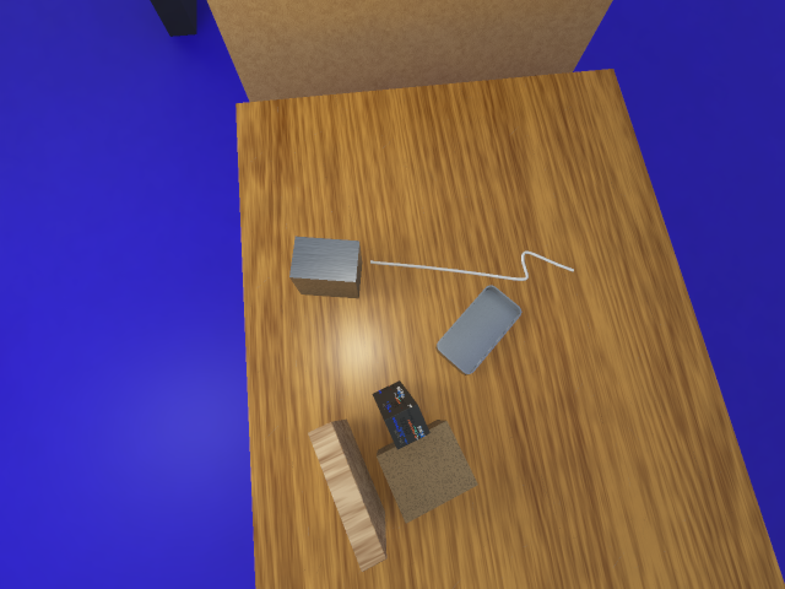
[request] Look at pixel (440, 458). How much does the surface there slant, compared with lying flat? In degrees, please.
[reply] 0
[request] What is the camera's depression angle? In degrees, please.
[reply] 74
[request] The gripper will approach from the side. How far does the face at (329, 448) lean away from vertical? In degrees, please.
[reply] 90
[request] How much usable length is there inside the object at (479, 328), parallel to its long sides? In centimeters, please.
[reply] 14
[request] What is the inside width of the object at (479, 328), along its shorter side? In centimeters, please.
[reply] 7
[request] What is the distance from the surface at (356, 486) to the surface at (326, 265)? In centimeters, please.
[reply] 32
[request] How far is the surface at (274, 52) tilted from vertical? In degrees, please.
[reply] 0
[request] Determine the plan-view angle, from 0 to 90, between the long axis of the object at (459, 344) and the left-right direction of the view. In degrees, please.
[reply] 48
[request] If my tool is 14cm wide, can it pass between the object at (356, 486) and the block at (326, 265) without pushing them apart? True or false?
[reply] True
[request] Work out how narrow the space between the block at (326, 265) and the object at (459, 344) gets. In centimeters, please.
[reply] 15
